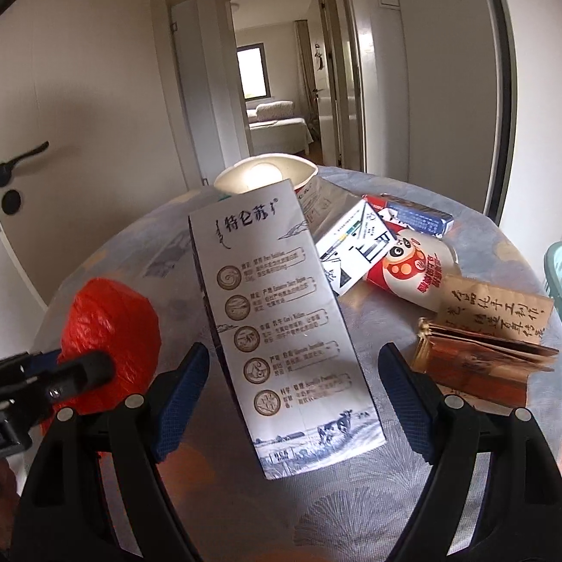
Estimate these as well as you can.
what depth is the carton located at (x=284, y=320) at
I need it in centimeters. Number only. 10.6
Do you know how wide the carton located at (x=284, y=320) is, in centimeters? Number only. 5.1
